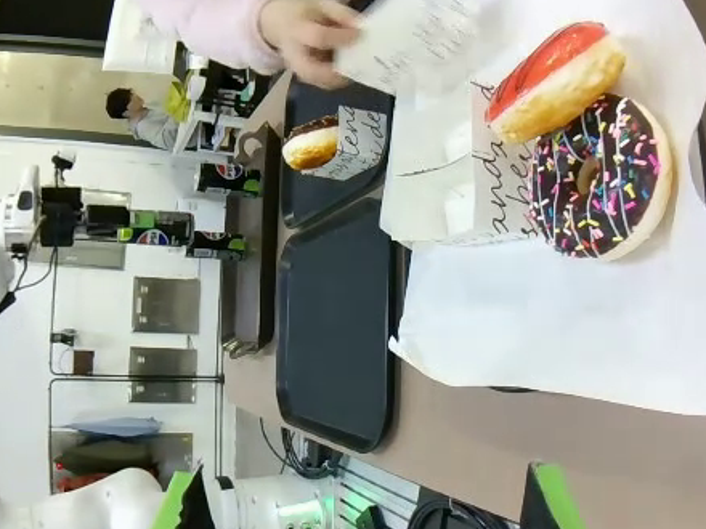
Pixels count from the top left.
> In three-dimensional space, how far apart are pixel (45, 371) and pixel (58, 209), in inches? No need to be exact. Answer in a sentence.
The actual distance between pixel (45, 371) and pixel (58, 209) is close to 146 in.
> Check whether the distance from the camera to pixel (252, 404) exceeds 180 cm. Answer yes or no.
No
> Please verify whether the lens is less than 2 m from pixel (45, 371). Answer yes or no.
No
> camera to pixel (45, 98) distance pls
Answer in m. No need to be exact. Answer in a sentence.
Pixel (45, 98) lies at roughly 3.97 m from the camera.
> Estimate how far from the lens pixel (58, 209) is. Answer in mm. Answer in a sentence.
Pixel (58, 209) lies at roughly 764 mm from the camera.
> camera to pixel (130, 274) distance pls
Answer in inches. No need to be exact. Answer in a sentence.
Looking through the camera, pixel (130, 274) is about 162 in away.
